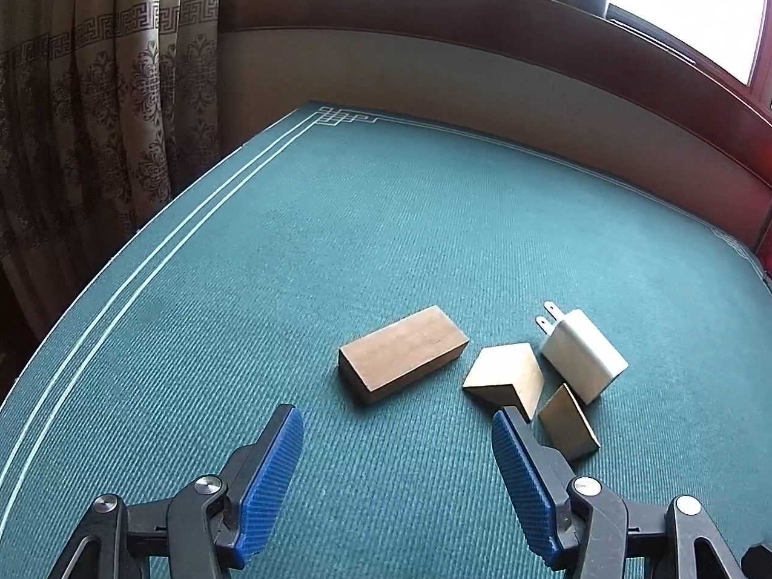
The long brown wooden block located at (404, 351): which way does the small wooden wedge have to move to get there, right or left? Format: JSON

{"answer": "left"}

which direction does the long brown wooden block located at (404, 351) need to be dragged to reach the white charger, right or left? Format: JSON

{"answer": "right"}

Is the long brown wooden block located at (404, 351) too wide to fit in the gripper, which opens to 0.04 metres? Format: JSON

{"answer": false}

